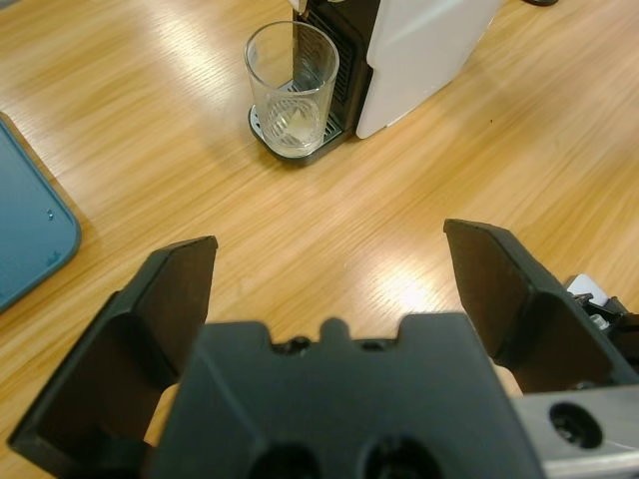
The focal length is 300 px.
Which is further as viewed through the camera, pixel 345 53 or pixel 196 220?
pixel 196 220

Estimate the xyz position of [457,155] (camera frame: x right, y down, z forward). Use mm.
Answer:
(158, -124, 356)

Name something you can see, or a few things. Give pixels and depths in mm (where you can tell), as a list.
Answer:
- spout (300, 5)
- distance (329, 250): 305 mm

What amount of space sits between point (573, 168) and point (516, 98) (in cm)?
11.7

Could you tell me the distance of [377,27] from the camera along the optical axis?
0.20 meters

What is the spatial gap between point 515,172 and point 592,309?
0.17 m

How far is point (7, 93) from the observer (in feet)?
1.00

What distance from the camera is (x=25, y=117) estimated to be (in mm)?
301

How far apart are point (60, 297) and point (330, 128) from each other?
0.30 meters

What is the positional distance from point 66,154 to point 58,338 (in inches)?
7.22

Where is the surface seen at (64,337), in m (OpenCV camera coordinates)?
(-0.226, 0.069, 0.253)

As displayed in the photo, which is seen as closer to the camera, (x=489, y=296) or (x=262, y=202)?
(x=489, y=296)

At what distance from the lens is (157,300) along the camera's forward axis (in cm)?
8.1

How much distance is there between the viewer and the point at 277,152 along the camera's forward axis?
296 mm

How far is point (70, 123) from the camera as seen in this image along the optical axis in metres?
0.31

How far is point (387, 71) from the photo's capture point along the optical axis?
0.831 ft

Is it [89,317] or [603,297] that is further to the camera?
[603,297]

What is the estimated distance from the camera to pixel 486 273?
0.09 metres
